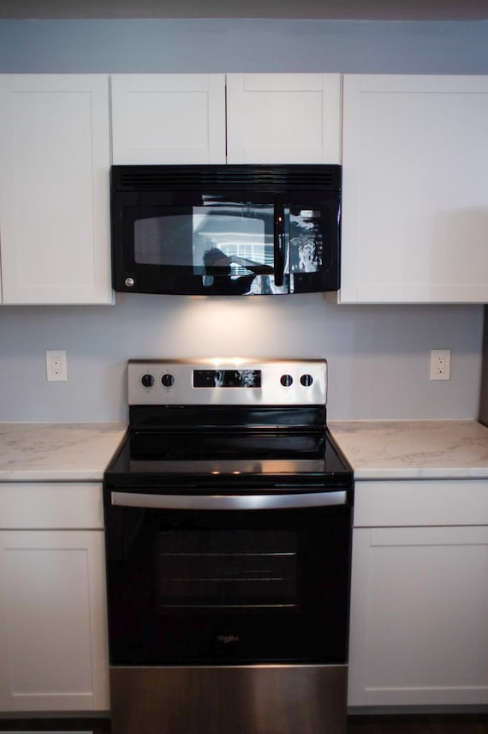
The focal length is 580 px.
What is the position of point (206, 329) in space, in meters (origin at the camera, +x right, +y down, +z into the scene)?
(-0.14, -0.14, 2.27)

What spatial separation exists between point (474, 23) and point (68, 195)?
163 centimetres

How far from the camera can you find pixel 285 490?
1.76 m

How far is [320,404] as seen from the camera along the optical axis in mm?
2220

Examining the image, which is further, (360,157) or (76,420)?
(76,420)

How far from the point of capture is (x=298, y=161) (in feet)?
6.31

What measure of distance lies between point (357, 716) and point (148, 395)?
1.32 meters

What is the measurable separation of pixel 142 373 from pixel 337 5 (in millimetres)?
1486

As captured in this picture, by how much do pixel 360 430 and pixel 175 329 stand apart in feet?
2.64

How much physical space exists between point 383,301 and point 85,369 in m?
1.16

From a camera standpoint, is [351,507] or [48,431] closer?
[351,507]

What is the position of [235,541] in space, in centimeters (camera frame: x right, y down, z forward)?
(-3, 53, 178)

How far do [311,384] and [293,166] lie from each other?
2.60 feet

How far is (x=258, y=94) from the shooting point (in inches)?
74.5

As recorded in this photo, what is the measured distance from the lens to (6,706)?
186 centimetres

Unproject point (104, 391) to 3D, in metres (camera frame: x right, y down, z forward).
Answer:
(-0.55, 0.10, 2.30)

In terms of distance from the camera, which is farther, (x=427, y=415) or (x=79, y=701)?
(x=427, y=415)

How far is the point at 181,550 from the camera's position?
179cm

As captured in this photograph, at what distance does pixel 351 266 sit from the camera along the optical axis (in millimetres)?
1976

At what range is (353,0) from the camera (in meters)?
2.01

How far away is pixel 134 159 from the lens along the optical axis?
1.91 metres
